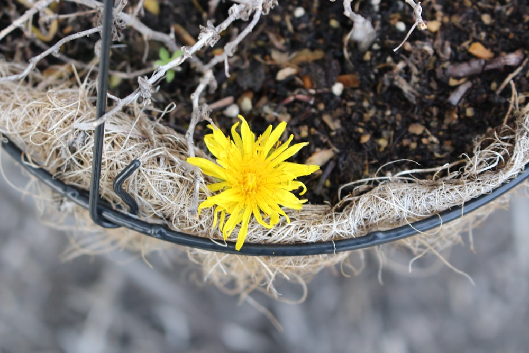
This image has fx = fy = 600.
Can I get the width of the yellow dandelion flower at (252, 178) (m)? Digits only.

0.039

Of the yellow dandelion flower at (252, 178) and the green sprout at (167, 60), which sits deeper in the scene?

green sprout

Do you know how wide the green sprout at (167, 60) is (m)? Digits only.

0.010

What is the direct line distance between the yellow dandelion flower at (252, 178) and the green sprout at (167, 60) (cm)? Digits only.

6.3

